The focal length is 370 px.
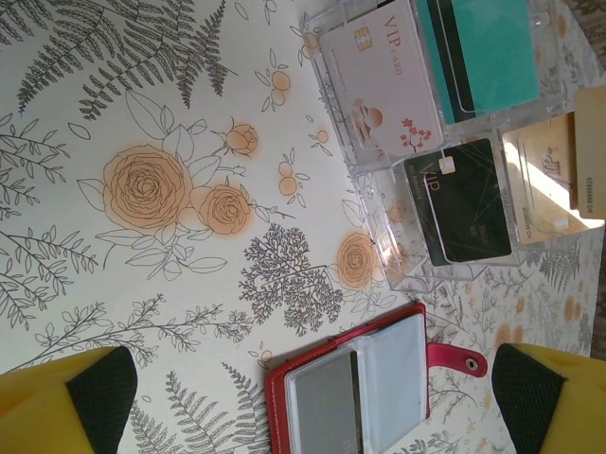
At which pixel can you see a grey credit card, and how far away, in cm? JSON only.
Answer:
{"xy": [321, 411], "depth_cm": 23.4}

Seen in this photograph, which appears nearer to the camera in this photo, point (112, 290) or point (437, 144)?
point (112, 290)

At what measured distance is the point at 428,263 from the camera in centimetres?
31.4

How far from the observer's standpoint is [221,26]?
19.1cm

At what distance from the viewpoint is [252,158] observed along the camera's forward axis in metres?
0.206

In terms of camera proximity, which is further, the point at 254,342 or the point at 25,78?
the point at 254,342

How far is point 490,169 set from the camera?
23.4 centimetres

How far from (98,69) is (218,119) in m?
0.057

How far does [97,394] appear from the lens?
79mm

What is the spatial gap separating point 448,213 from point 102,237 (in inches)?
8.29

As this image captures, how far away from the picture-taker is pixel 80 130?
155 millimetres

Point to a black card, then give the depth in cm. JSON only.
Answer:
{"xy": [463, 203], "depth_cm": 24.9}

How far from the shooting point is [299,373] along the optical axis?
22.3 centimetres

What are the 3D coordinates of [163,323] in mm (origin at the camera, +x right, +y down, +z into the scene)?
(-70, 47, 180)

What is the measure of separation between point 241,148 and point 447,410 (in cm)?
31.0

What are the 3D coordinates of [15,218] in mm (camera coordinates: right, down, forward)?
(-114, -4, 143)

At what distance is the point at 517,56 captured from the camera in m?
0.211

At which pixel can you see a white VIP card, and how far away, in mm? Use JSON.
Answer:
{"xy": [379, 80], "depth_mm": 219}

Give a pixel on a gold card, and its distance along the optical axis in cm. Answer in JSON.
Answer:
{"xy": [540, 184], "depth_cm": 25.1}

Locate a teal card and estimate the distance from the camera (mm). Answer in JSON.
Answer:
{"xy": [492, 52], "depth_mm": 214}

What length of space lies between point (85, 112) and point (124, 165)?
26mm

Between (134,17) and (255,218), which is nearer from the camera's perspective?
(134,17)
